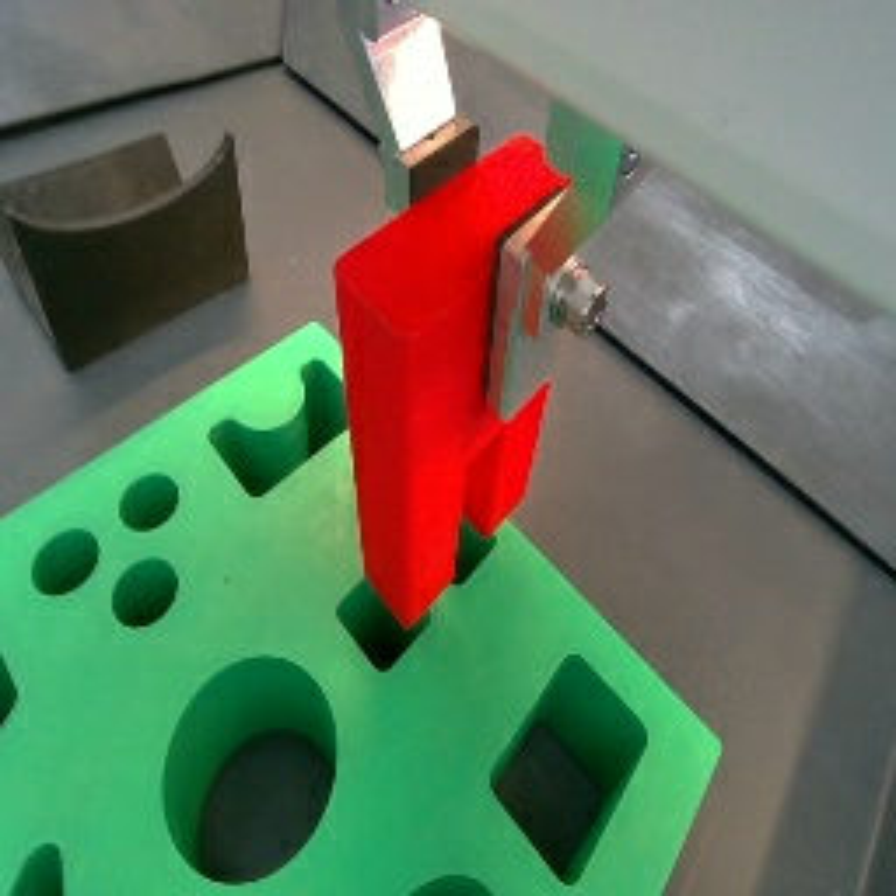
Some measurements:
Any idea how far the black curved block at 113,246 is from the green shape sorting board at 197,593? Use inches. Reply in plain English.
That's roughly 7.2 inches.
